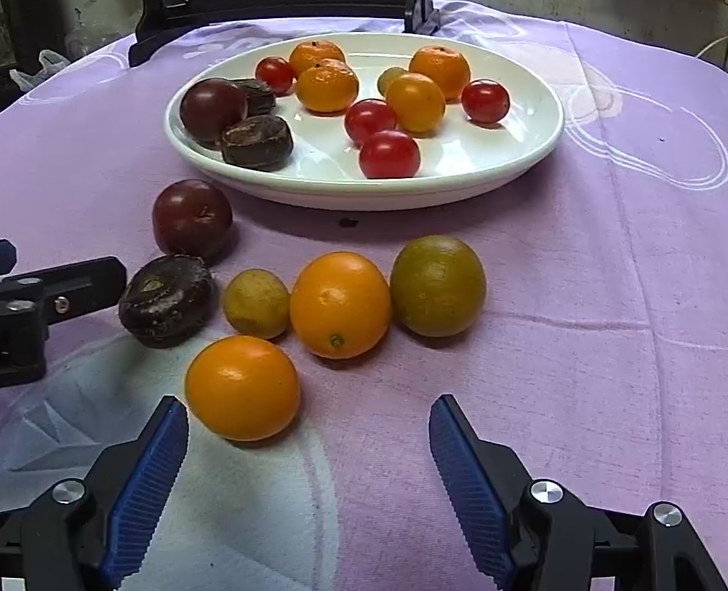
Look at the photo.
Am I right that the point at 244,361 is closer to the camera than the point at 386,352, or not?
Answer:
yes
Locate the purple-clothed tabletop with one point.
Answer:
671,302
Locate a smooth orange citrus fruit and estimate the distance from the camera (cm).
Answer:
242,387, 12.9 cm
